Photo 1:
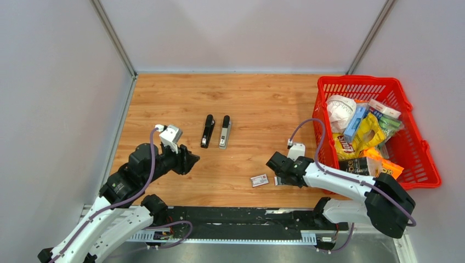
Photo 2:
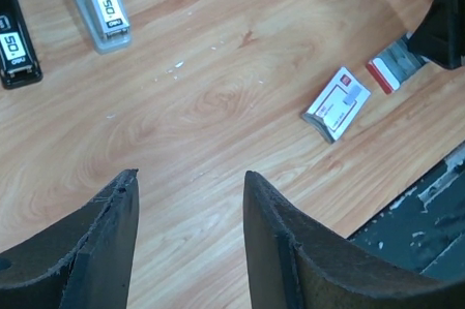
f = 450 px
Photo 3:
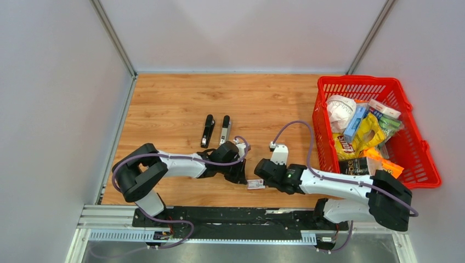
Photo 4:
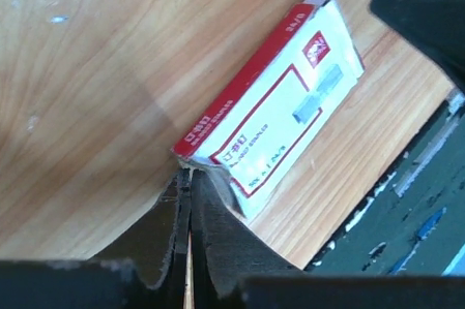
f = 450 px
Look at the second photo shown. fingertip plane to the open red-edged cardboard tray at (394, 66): 26.0 centimetres
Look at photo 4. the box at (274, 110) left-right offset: Right: 2.9 centimetres
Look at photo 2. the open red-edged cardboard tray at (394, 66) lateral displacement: Right: 20.9 centimetres
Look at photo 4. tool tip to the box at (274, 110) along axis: 1.9 centimetres
